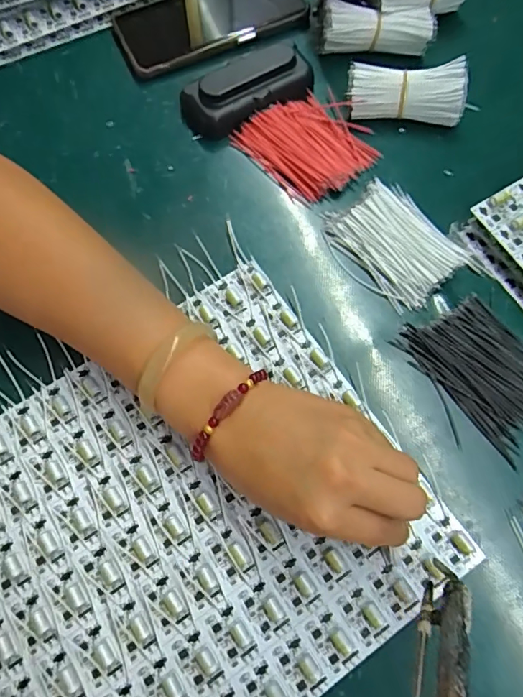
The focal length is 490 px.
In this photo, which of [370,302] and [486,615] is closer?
[486,615]

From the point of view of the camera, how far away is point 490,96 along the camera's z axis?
40.5 cm

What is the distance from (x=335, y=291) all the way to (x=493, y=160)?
16.8 centimetres

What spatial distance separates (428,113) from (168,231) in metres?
0.222

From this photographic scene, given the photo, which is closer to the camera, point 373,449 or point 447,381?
point 373,449

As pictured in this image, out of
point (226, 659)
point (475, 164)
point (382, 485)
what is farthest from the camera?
point (475, 164)

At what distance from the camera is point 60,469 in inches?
12.18

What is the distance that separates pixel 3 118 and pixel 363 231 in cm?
31.2

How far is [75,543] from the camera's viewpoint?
29.5 cm

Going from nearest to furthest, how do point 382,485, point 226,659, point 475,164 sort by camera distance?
1. point 382,485
2. point 226,659
3. point 475,164

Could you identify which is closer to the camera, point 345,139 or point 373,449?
point 373,449

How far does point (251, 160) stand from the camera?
39.0 centimetres

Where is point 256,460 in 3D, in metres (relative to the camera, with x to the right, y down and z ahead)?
(-0.003, 0.058, 0.252)

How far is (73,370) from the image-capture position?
331mm

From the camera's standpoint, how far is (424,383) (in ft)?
1.068

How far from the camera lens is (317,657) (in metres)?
0.274

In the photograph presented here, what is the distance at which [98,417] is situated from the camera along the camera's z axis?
32.2 cm

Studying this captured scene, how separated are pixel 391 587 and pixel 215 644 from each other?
0.107 m

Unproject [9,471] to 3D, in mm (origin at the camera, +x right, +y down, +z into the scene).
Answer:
(-160, 78, 310)

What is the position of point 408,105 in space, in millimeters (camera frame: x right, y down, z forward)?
(114, -188, 378)

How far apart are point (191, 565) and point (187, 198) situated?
0.855 ft

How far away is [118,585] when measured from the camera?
288 mm

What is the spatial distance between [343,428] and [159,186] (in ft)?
0.820
